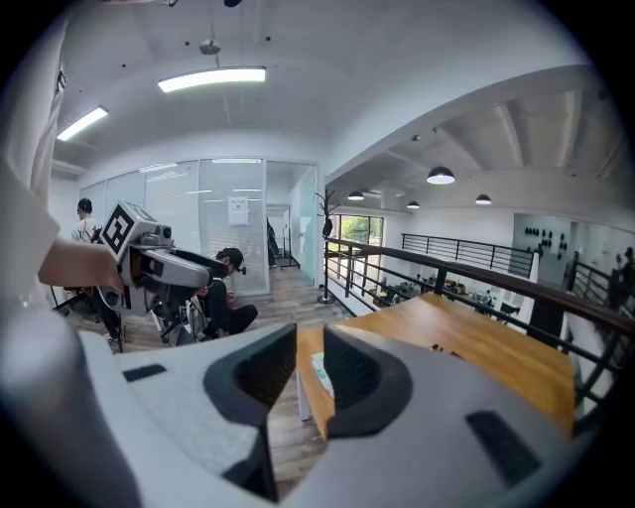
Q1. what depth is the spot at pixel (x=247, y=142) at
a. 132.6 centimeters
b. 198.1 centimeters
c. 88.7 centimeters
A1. b.

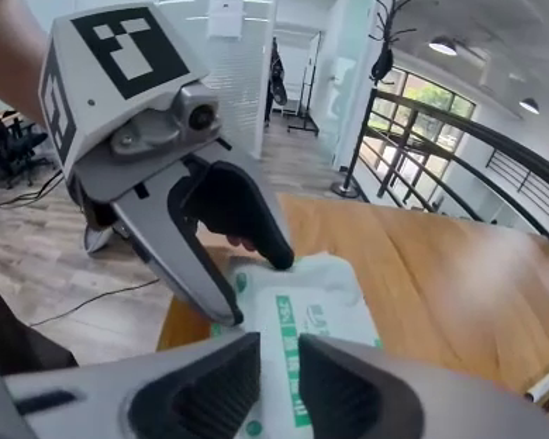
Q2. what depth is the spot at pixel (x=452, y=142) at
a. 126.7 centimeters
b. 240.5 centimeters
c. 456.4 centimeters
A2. c.

